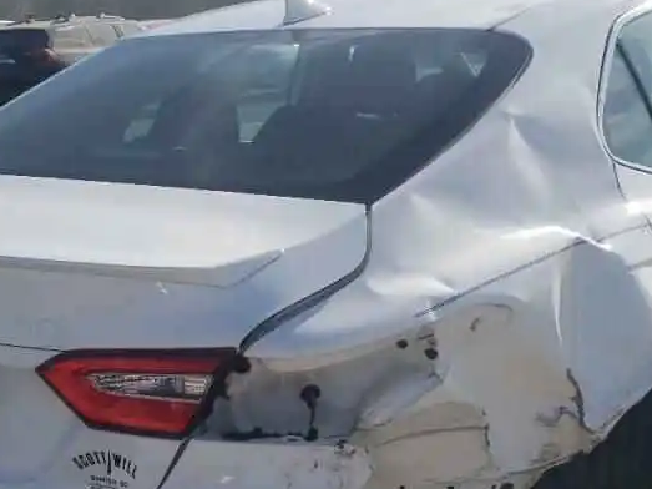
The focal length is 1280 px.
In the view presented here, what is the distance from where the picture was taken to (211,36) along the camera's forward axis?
3.71 meters

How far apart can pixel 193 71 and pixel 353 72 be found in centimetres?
50

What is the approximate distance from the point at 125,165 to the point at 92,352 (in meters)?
0.83

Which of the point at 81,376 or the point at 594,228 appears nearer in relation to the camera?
the point at 81,376

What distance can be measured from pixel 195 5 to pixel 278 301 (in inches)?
2217

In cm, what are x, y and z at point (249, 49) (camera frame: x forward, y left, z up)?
(351, 21, 53)

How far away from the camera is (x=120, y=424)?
225cm

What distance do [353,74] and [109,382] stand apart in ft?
4.01

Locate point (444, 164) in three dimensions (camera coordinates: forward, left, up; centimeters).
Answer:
(267, -25, 17)

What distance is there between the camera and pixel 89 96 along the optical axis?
3503 millimetres

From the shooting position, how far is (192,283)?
225 cm

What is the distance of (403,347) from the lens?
2.30 m

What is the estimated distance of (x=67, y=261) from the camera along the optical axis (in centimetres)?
234

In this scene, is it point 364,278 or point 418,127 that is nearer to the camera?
point 364,278

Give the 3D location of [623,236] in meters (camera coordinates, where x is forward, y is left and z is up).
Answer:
(2.84, -0.66, 0.02)

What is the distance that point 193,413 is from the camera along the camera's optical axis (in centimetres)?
221

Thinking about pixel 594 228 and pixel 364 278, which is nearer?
pixel 364 278

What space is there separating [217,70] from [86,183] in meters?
0.66

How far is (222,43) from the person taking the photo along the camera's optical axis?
11.9 ft

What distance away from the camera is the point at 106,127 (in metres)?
3.26

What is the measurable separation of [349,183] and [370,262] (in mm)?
300
